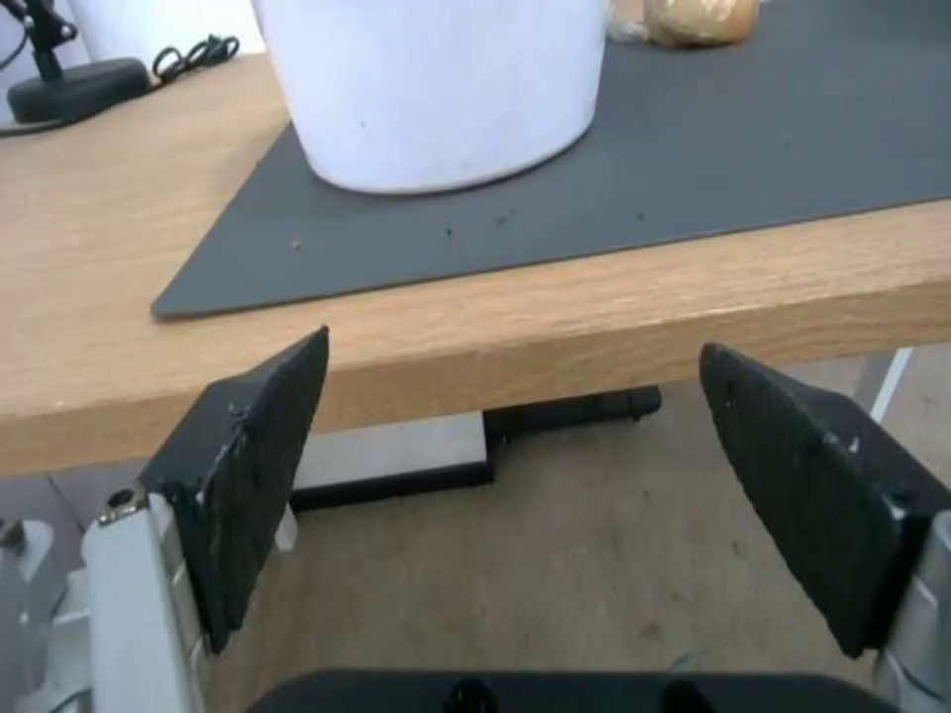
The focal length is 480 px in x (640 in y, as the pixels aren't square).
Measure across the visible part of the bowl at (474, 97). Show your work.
True size ≈ 18.3 cm
Edge pixels: (284, 97), (596, 97)
Apparent size = 596 − 284 = 312 px
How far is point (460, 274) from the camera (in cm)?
21.7
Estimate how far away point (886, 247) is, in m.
0.198
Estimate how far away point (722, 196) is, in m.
0.238
